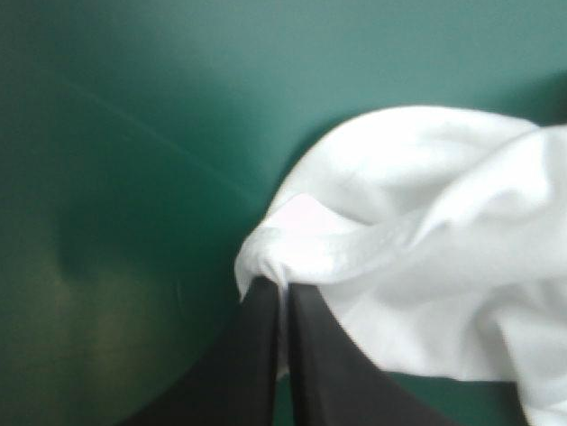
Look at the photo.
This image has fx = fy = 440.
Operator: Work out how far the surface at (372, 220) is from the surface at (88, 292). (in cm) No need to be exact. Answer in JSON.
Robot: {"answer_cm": 9}
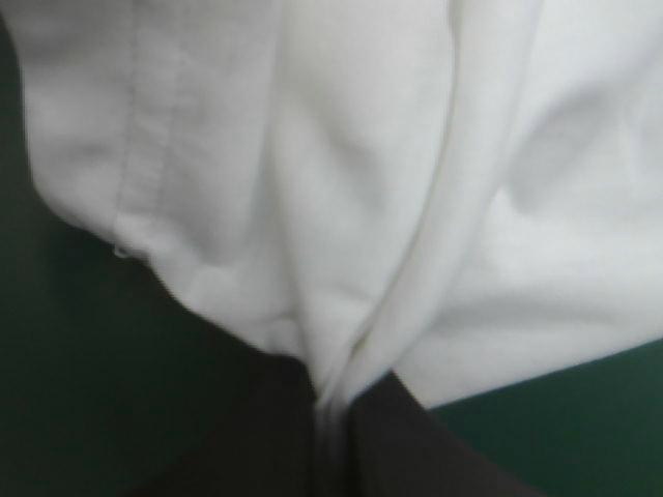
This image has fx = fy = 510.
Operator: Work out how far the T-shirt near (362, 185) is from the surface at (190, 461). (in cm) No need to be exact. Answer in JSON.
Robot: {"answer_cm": 5}
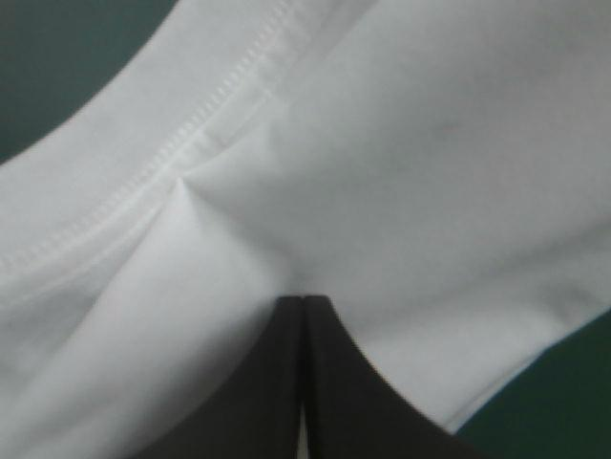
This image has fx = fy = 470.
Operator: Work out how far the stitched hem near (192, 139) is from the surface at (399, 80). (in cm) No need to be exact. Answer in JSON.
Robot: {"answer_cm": 6}
